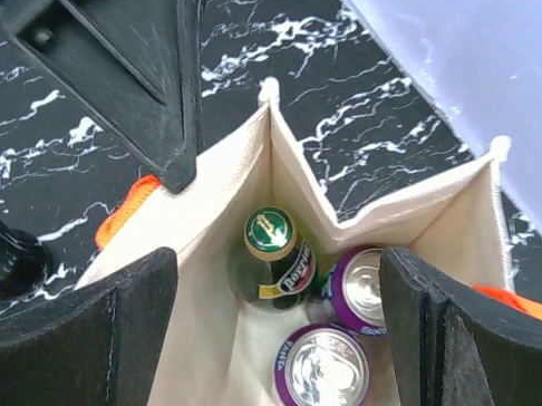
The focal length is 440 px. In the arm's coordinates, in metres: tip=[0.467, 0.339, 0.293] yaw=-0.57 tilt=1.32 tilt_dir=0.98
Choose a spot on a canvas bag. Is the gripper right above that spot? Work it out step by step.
Canvas bag: pixel (231, 335)
Spot straight below the gripper: (253, 350)
Gap right in the picture ≈ -0.020 m
Gap up in the picture ≈ 0.011 m
Picture right, in the arm's axes = (cos(yaw), sin(yaw)) = (cos(-0.57), sin(-0.57)) = (0.842, -0.540)
Picture up, in the arm's axes = (-sin(yaw), cos(yaw)) = (0.540, 0.842)
Move = gap right * picture right + gap up * picture up = -0.020 * (0.842, -0.540) + 0.011 * (0.540, 0.842) = (-0.011, 0.020) m
Target = tip + move = (0.467, 0.339) + (-0.011, 0.020) = (0.456, 0.359) m
Length of the move = sqrt((-0.011)^2 + 0.020^2) = 0.023 m
Lined up (within 0.02 m)? 0.023 >= 0.02, so no
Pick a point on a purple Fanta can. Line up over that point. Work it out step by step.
Purple Fanta can: pixel (320, 382)
Spot straight below the gripper: (253, 350)
Gap right in the picture ≈ 0.039 m
Gap up in the picture ≈ -0.032 m
Picture right, in the arm's axes = (cos(yaw), sin(yaw)) = (cos(-0.57), sin(-0.57)) = (0.842, -0.540)
Picture up, in the arm's axes = (-sin(yaw), cos(yaw)) = (0.540, 0.842)
Move = gap right * picture right + gap up * picture up = 0.039 * (0.842, -0.540) + (-0.032) * (0.540, 0.842) = (0.016, -0.048) m
Target = tip + move = (0.467, 0.339) + (0.016, -0.048) = (0.483, 0.291) m
Length of the move = sqrt(0.016^2 + (-0.048)^2) = 0.051 m
Lined up to begin with (within 0.02 m)? 0.051 >= 0.02, so no
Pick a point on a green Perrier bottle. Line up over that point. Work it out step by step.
Green Perrier bottle: pixel (286, 281)
Spot straight below the gripper: (253, 350)
Gap right in the picture ≈ 0.015 m
Gap up in the picture ≈ 0.028 m
Picture right, in the arm's axes = (cos(yaw), sin(yaw)) = (cos(-0.57), sin(-0.57)) = (0.842, -0.540)
Picture up, in the arm's axes = (-sin(yaw), cos(yaw)) = (0.540, 0.842)
Move = gap right * picture right + gap up * picture up = 0.015 * (0.842, -0.540) + 0.028 * (0.540, 0.842) = (0.028, 0.015) m
Target = tip + move = (0.467, 0.339) + (0.028, 0.015) = (0.495, 0.354) m
Length of the move = sqrt(0.028^2 + 0.015^2) = 0.032 m
Lined up to begin with (within 0.02 m)? 0.032 >= 0.02, so no
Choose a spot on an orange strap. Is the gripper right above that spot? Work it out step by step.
Orange strap: pixel (144, 186)
Spot straight below the gripper: (253, 350)
Gap right in the picture ≈ -0.056 m
Gap up in the picture ≈ 0.038 m
Picture right, in the arm's axes = (cos(yaw), sin(yaw)) = (cos(-0.57), sin(-0.57)) = (0.842, -0.540)
Picture up, in the arm's axes = (-sin(yaw), cos(yaw)) = (0.540, 0.842)
Move = gap right * picture right + gap up * picture up = -0.056 * (0.842, -0.540) + 0.038 * (0.540, 0.842) = (-0.027, 0.062) m
Target = tip + move = (0.467, 0.339) + (-0.027, 0.062) = (0.440, 0.401) m
Length of the move = sqrt((-0.027)^2 + 0.062^2) = 0.068 m
Lined up (within 0.02 m)? 0.068 >= 0.02, so no
